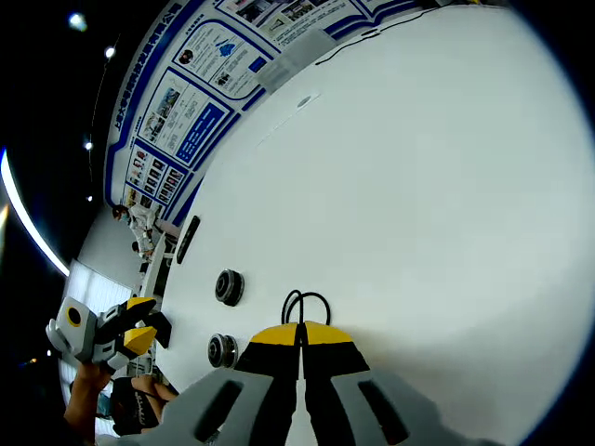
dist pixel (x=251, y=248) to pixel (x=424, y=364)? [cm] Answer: 22.3 centimeters
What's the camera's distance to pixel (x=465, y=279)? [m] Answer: 0.078 meters
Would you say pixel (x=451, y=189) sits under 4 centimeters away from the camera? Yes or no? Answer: no
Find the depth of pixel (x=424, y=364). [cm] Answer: 7.2 centimeters
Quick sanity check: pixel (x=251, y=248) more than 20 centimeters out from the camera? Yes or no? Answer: yes
